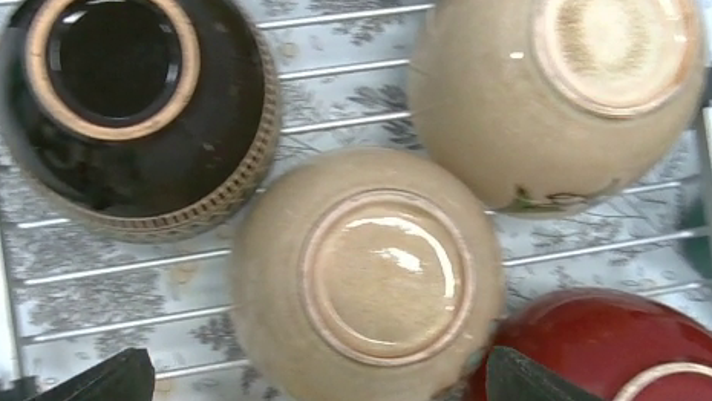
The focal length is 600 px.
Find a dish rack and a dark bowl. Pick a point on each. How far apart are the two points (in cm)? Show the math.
Dish rack: pixel (5, 279), depth ≈ 22.5 cm
Dark bowl: pixel (137, 88), depth ≈ 19.1 cm
Gap across the image ≈ 8.6 cm
Depth gap = 22.5 − 19.1 = 3.4 cm
Straight-line distance = √(gap across the image² + depth gap²) = √(8.6² + 3.4²) = 9.2 cm
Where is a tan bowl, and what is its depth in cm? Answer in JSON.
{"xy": [556, 72], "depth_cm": 20.4}
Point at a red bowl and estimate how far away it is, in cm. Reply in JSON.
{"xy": [627, 348], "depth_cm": 21.1}
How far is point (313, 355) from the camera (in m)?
0.197
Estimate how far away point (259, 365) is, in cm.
22.2
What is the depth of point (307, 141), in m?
0.301
